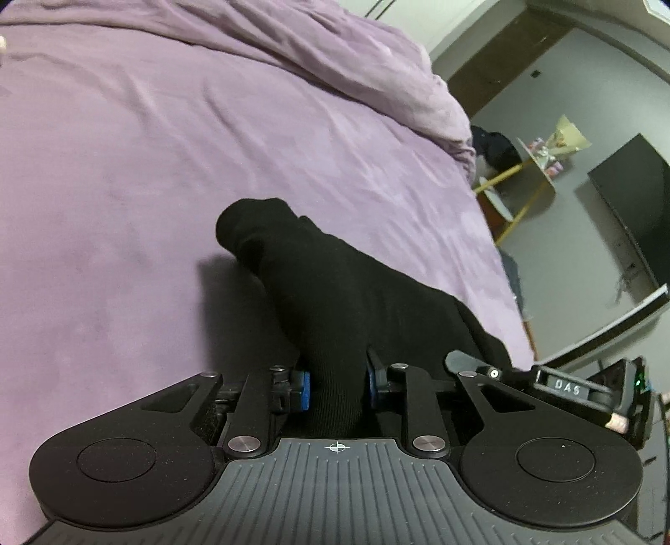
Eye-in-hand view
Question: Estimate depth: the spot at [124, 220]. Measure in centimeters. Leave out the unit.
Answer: 21.8

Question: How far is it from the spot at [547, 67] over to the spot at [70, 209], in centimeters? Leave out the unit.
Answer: 327.4

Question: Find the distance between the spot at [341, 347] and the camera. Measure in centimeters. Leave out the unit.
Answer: 13.7

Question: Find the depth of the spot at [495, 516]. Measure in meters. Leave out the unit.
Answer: 0.037

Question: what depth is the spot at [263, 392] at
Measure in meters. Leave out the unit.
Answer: 0.084

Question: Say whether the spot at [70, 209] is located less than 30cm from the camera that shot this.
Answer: yes

